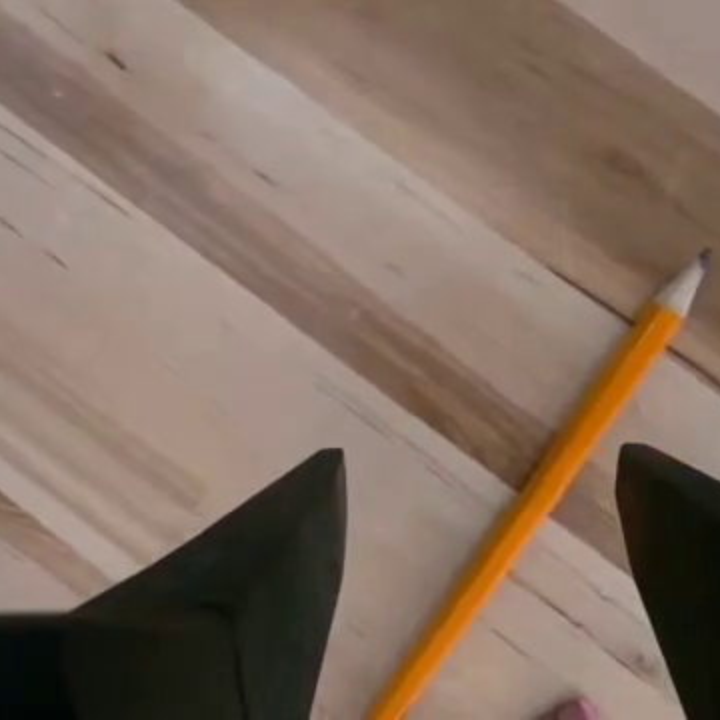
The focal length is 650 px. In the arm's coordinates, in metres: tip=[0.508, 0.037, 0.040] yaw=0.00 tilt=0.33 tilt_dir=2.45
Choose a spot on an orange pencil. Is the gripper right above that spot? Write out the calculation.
Orange pencil: pixel (655, 331)
Going straight down, the gripper lands at: (510, 420)
Offset right in the image: about 0.028 m
Offset up in the image: about 0.021 m
Image right, in the arm's axes = (cos(yaw), sin(yaw)) = (cos(0.00), sin(0.00)) = (1.000, 0.000)
Image up, in the arm's axes = (-sin(yaw), cos(yaw)) = (0.000, 1.000)
Move = offset right * image right + offset up * image up = 0.028 * (1.000, 0.000) + 0.021 * (0.000, 1.000) = (0.028, 0.021) m
New position = tip + move = (0.508, 0.037) + (0.028, 0.021) = (0.536, 0.058) m
Length of the move = sqrt(0.028^2 + 0.021^2) = 0.035 m
Lined up (within 0.02 m)? 0.035 >= 0.02, so no
